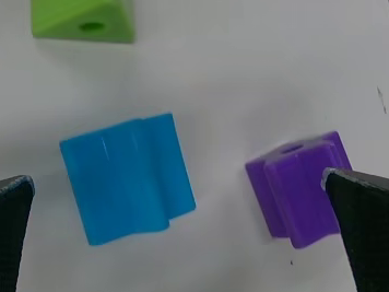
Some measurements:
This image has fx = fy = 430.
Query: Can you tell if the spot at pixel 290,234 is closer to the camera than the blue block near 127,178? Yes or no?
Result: no
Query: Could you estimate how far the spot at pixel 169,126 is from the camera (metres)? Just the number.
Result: 0.117
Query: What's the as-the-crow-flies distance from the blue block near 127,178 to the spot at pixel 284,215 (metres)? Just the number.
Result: 0.056
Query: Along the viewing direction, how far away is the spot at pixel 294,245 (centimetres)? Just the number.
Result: 14.0
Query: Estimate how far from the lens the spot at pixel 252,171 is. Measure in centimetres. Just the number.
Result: 15.3
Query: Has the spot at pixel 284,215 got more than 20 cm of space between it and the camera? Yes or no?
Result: no
